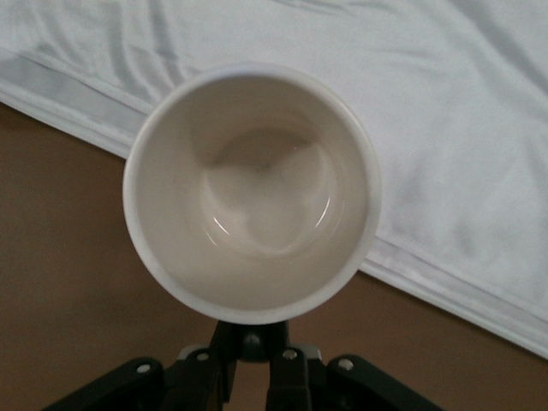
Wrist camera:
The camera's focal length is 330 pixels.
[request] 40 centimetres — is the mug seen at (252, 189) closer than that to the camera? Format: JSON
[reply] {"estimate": true}
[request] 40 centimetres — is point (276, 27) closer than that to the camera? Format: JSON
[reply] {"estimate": true}
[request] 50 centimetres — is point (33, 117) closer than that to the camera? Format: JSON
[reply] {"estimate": true}
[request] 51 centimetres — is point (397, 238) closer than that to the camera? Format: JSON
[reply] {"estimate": true}
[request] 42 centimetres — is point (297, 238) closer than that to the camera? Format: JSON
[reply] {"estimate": true}
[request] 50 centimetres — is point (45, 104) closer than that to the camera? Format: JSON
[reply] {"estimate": true}
